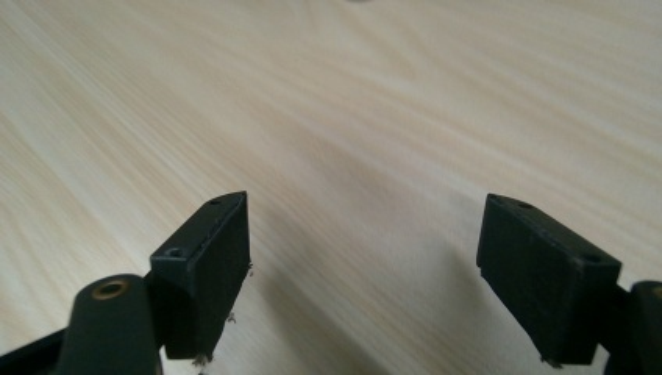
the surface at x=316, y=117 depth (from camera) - 14.8 cm
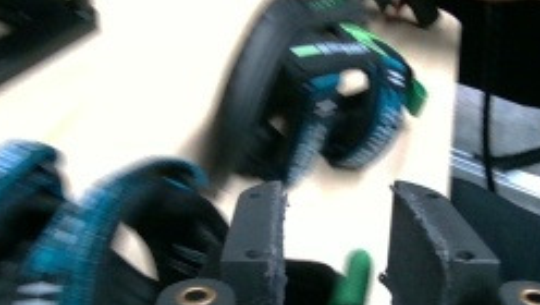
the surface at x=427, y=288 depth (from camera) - 8.0 cm
